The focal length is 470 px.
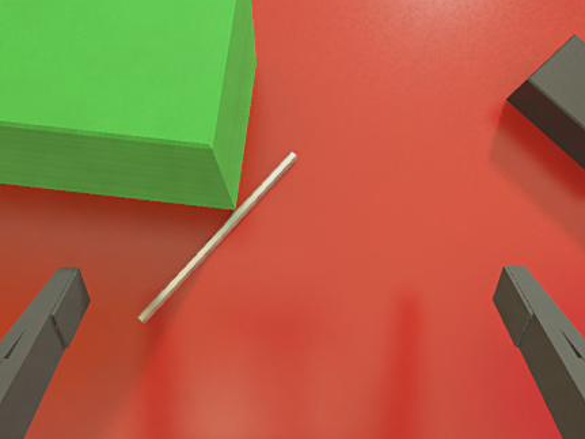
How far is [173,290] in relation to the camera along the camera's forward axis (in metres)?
0.159

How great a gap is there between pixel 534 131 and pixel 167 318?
0.150 metres

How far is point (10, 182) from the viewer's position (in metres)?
0.164

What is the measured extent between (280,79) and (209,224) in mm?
62

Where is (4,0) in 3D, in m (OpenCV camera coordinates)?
(-0.071, -0.054, 0.113)

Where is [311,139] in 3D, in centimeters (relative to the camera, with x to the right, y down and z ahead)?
(0.7, -3.0, 17.4)

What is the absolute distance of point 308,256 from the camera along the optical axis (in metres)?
0.165

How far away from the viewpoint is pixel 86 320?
158 millimetres

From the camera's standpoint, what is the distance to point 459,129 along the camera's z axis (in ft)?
0.580

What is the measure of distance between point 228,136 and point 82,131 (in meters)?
0.039

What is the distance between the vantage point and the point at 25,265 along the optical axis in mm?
161

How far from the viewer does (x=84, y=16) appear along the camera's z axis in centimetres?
11.3

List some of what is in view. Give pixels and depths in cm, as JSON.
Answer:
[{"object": "block", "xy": [95, 67], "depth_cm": 11.0}]

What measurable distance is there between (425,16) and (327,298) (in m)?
0.118

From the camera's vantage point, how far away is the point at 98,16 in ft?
0.370
